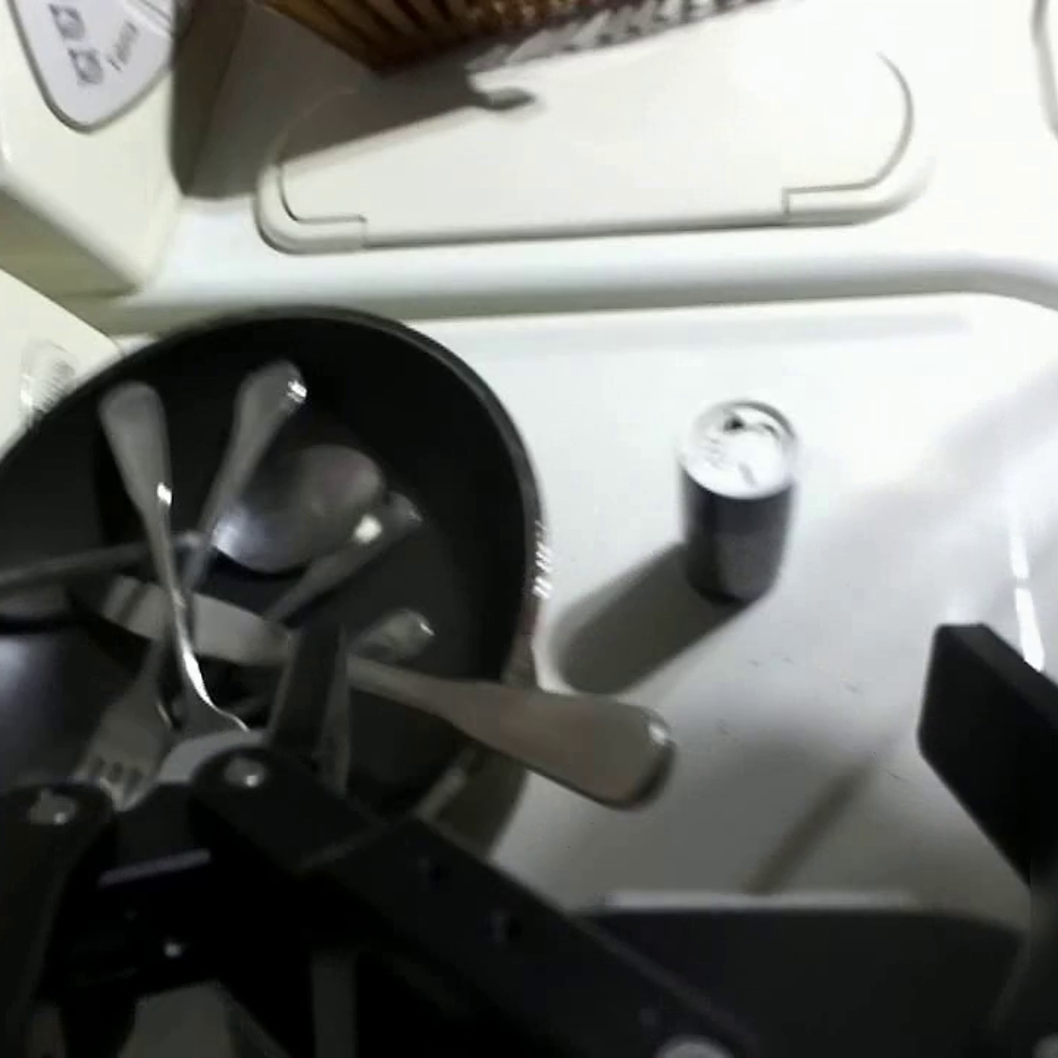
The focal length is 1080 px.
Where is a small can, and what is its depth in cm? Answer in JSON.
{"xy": [738, 507], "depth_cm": 34.8}
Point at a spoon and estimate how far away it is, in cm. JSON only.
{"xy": [297, 507], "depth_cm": 34.4}
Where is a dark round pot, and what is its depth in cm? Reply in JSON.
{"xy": [453, 443], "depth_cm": 32.6}
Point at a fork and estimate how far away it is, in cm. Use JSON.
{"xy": [125, 750], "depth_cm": 32.5}
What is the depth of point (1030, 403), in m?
0.434
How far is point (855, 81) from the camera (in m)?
0.518
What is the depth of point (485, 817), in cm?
39.7
